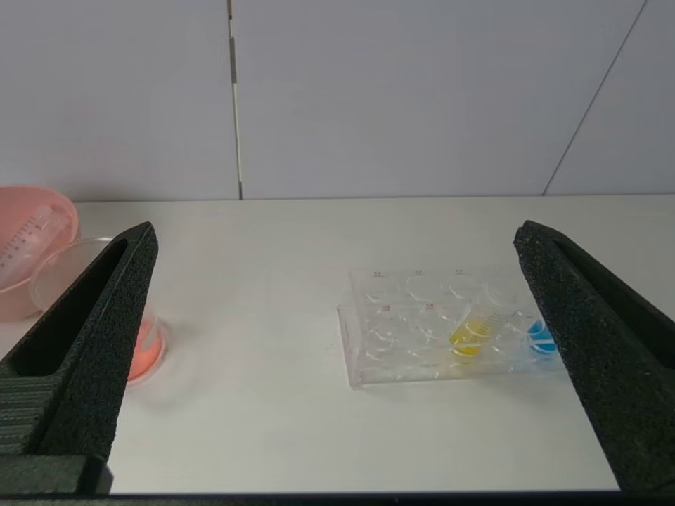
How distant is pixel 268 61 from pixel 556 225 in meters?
0.398

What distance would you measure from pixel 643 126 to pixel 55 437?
0.659 m

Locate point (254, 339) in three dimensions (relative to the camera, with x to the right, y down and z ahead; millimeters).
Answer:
(-79, 81, 426)

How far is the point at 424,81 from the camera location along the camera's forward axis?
477mm

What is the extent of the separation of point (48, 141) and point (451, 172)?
463 mm

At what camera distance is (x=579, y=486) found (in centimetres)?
36.4

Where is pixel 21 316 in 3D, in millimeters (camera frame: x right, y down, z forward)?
(-280, 56, 379)

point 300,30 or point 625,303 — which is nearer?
point 625,303

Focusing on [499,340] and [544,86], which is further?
[544,86]

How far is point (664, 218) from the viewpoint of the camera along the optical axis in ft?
2.009

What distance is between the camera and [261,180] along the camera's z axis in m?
0.542

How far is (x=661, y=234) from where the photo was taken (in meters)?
0.591

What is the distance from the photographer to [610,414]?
0.280 ft

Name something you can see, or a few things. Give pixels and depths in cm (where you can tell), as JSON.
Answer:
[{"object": "beaker", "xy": [149, 345]}, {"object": "rack", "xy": [391, 338], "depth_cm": 39.4}, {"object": "blue tube", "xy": [540, 338]}]

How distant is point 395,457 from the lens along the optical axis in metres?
0.365

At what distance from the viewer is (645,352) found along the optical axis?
7.9 cm

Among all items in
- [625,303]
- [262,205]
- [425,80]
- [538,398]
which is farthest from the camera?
[262,205]

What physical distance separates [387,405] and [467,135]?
0.319 meters
